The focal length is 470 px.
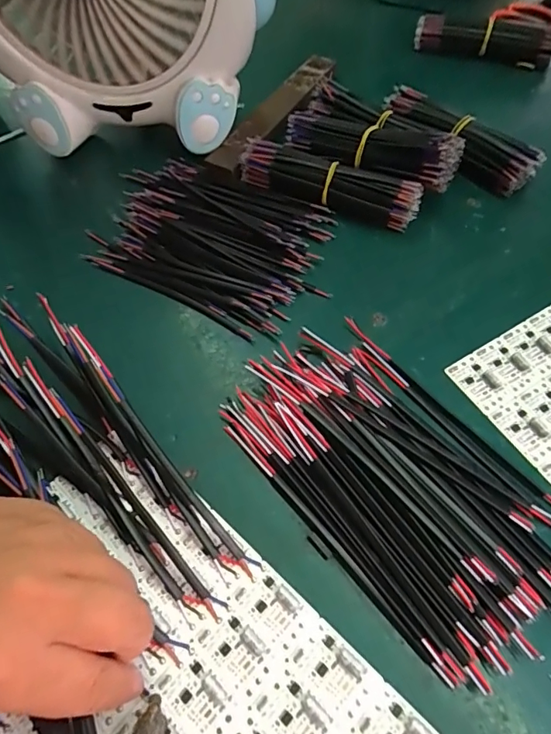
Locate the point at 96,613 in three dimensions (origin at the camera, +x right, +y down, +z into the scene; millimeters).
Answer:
(-68, 94, 179)

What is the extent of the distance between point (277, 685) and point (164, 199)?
348 millimetres

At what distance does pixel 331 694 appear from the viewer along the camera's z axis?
0.220 metres

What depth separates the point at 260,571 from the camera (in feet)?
0.813

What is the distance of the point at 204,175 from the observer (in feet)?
1.337

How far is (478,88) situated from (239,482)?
491 mm

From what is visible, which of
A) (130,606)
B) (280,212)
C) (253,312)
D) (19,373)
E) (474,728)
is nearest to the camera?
(130,606)

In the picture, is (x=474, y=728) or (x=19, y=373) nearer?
(x=474, y=728)

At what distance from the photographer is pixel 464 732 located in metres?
0.213

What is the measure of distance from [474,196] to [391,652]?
1.144ft

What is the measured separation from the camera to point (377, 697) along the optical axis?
0.220 meters

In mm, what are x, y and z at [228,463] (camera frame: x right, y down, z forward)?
(-28, 58, 282)

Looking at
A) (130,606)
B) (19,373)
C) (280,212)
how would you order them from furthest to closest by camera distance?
(280,212) > (19,373) > (130,606)

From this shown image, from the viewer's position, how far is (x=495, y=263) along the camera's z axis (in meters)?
0.359

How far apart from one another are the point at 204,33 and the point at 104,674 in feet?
1.341

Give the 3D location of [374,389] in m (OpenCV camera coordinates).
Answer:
(0.063, 0.014, 0.300)

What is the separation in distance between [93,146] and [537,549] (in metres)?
0.479

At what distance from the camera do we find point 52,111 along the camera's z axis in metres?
0.395

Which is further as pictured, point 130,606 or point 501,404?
point 501,404

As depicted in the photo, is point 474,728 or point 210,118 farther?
point 210,118

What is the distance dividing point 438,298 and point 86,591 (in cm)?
29.0

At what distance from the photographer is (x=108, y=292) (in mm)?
352

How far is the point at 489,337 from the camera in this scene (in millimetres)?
323
